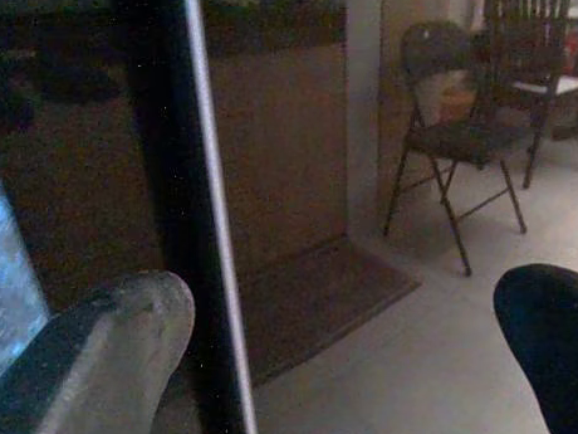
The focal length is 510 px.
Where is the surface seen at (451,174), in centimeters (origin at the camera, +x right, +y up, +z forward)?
(8.4, 2.2, 25.5)

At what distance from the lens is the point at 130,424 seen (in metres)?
0.074

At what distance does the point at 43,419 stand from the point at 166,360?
31 millimetres

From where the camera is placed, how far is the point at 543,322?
8.3 cm

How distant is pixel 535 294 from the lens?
86 millimetres

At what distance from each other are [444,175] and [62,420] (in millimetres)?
225

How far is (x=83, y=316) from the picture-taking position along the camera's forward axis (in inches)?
2.98

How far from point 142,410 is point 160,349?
1.1 cm

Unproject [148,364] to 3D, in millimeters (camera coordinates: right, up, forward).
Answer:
(-22, -24, 82)

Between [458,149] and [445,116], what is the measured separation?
2.1cm

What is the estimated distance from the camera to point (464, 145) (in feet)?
0.832

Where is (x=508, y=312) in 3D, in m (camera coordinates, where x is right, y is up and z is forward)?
(0.043, -0.019, 0.094)

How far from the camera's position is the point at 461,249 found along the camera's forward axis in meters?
0.280

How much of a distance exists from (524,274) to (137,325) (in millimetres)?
70

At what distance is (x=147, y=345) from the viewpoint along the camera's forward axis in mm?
82

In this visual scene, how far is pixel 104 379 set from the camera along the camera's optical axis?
0.068 m

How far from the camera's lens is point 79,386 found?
0.208 ft
